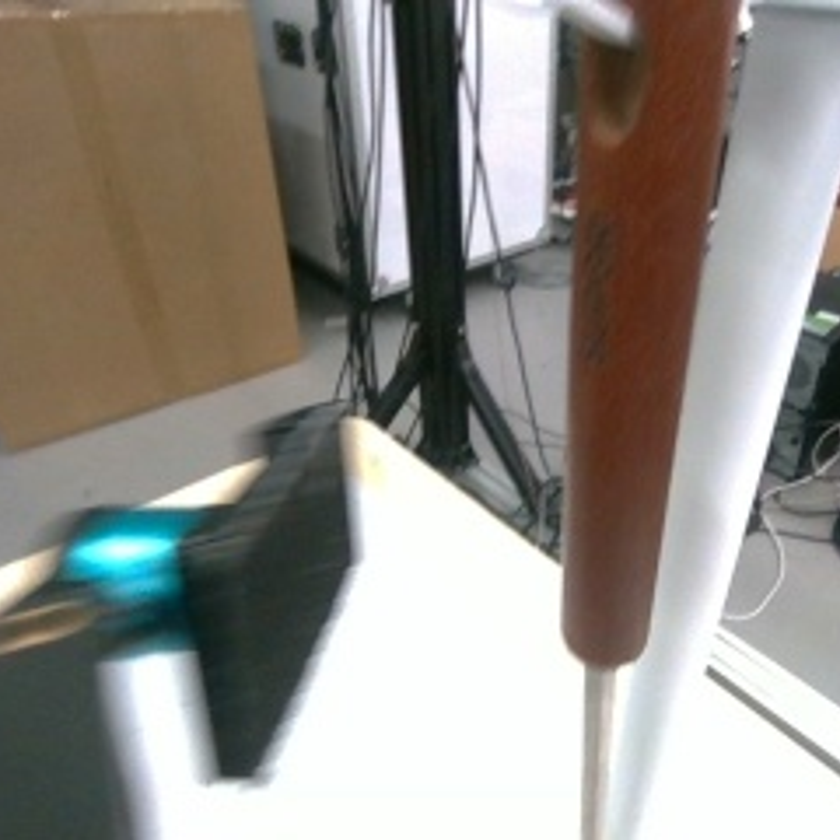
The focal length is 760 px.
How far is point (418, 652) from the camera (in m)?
0.51
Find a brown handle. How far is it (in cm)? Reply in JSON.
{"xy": [652, 89], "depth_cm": 8.7}
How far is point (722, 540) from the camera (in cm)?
16.3
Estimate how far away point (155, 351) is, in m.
1.81
